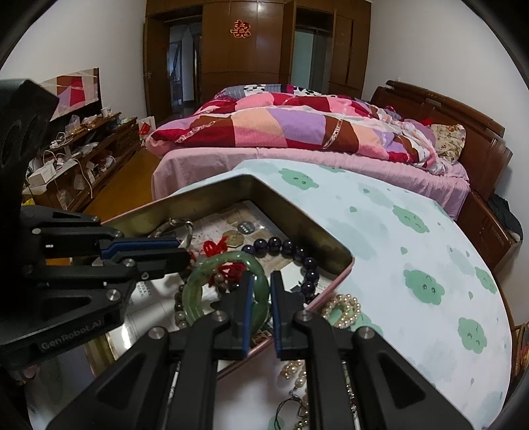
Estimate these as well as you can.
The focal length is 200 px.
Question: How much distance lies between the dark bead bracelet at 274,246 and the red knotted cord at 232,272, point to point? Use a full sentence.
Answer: As the crow flies, the dark bead bracelet at 274,246 to the red knotted cord at 232,272 is 53 mm.

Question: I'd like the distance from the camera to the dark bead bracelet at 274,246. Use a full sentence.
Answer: In this image, the depth of the dark bead bracelet at 274,246 is roughly 195 mm.

